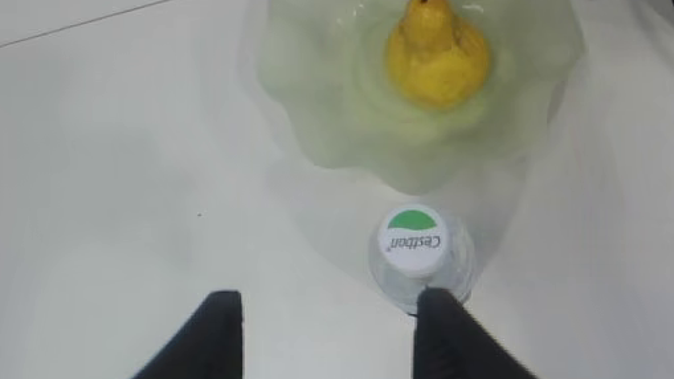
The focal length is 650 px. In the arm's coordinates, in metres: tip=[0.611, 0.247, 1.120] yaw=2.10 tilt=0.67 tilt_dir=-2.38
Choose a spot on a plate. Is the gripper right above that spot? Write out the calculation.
Plate: pixel (314, 94)
Going straight down, the gripper lands at: (408, 352)
Gap right in the picture ≈ -0.061 m
Gap up in the picture ≈ 0.181 m
Picture right, in the arm's axes = (cos(yaw), sin(yaw)) = (cos(2.10), sin(2.10)) = (-0.505, 0.863)
Picture up, in the arm's axes = (-sin(yaw), cos(yaw)) = (-0.863, -0.505)
Move = gap right * picture right + gap up * picture up = -0.061 * (-0.505, 0.863) + 0.181 * (-0.863, -0.505) = (-0.125, -0.144) m
New position = tip + move = (0.611, 0.247) + (-0.125, -0.144) = (0.486, 0.103) m
Distance to move = sqrt((-0.125)^2 + (-0.144)^2) = 0.191 m
Lined up (within 0.02 m)? 0.191 >= 0.02, so no
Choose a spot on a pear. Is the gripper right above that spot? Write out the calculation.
Pear: pixel (436, 53)
Going straight down, the gripper lands at: (408, 352)
Gap right in the picture ≈ 0.027 m
Gap up in the picture ≈ 0.187 m
Picture right, in the arm's axes = (cos(yaw), sin(yaw)) = (cos(2.10), sin(2.10)) = (-0.505, 0.863)
Picture up, in the arm's axes = (-sin(yaw), cos(yaw)) = (-0.863, -0.505)
Move = gap right * picture right + gap up * picture up = 0.027 * (-0.505, 0.863) + 0.187 * (-0.863, -0.505) = (-0.175, -0.071) m
New position = tip + move = (0.611, 0.247) + (-0.175, -0.071) = (0.436, 0.176) m
Distance to move = sqrt((-0.175)^2 + (-0.071)^2) = 0.189 m
Lined up (within 0.02 m)? 0.189 >= 0.02, so no
